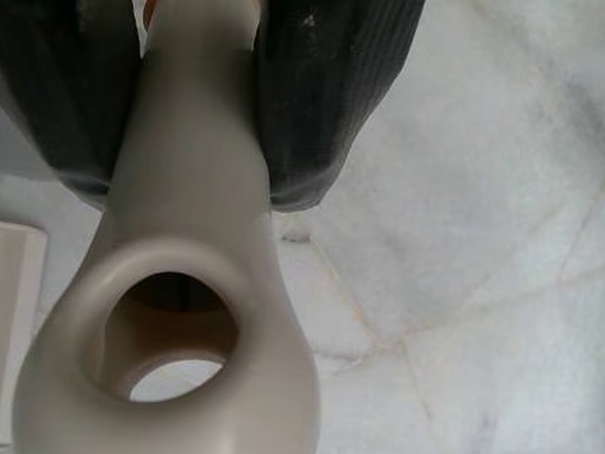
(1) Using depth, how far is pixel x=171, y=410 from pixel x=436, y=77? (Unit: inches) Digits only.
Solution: 26.5
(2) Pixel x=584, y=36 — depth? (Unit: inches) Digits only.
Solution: 27.8
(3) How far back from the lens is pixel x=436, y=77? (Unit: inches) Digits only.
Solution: 26.9
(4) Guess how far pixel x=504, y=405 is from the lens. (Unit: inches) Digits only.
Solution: 26.5
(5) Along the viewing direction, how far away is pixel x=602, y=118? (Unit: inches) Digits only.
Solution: 27.8
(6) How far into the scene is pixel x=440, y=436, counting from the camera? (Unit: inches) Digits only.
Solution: 26.1
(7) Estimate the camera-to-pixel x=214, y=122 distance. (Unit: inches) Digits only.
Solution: 2.9
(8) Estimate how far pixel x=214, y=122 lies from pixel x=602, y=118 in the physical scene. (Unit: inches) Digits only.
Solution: 29.0
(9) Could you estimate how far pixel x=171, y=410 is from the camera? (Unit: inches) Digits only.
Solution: 2.4
